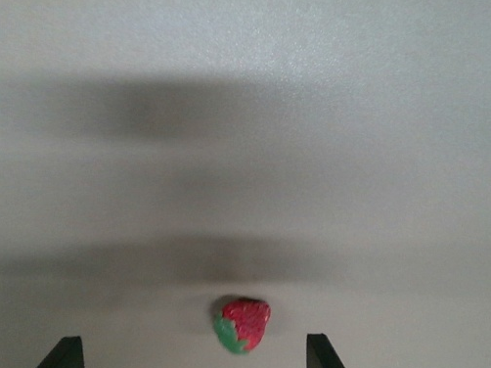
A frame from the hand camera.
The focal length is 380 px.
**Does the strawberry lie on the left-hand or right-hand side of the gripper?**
right

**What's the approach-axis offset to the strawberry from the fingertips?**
70mm

